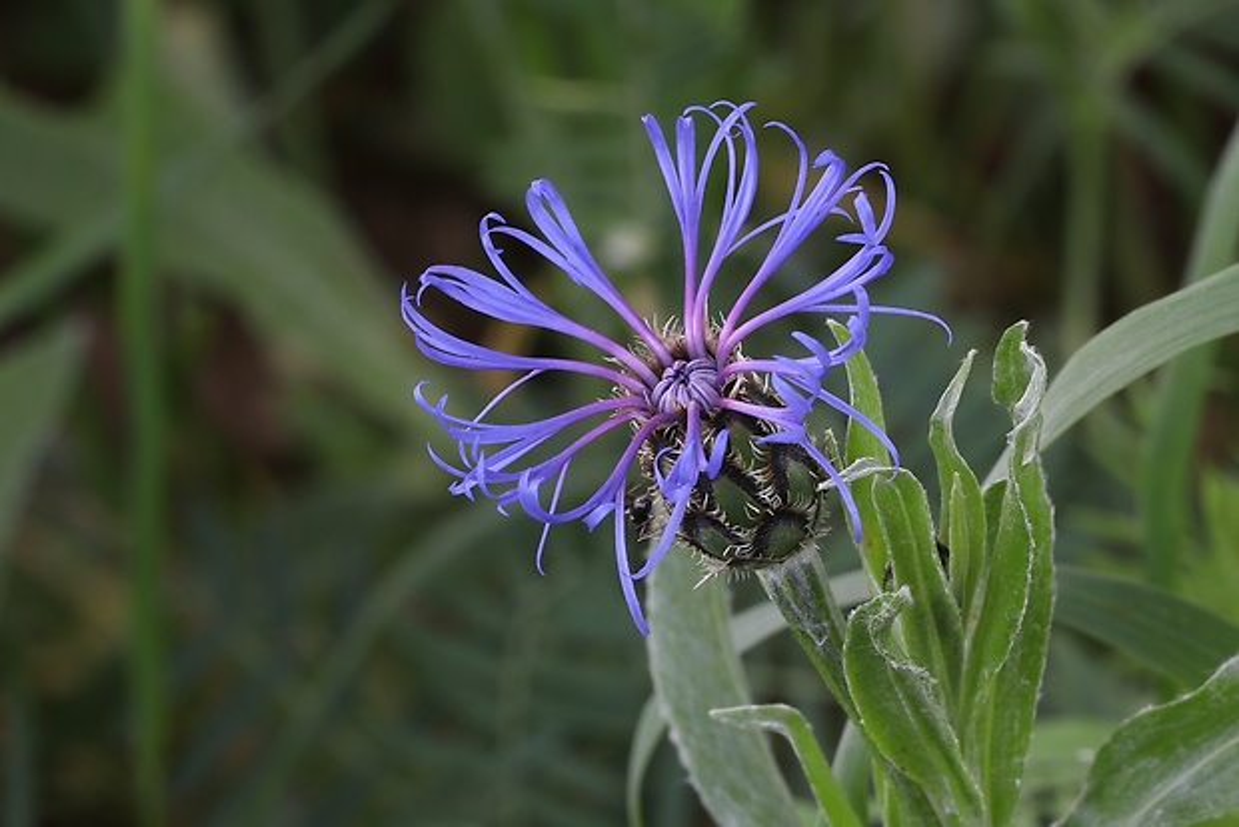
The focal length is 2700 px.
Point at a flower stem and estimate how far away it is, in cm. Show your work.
Position in the image: (812, 616)
Edges: (788, 558), (856, 720)
Size in pixels = √((856 - 788)² + (720 - 558)²) = 176 px
Physical size ≈ 1.8 cm
Depth = focal length · physical size / size in pixels = 2700 · 1.8 / 176 = 27.6 cm
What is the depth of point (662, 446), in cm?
26.6
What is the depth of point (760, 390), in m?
0.26
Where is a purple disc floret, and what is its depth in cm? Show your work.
Position in the image: (666, 354)
Edges: (450, 486), (890, 178)
Size in pixels = √((890 - 450)² + (486 - 178)²) = 537 px
Physical size ≈ 5.4 cm
Depth = focal length · physical size / size in pixels = 2700 · 5.4 / 537 = 27.2 cm
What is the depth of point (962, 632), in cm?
28.0
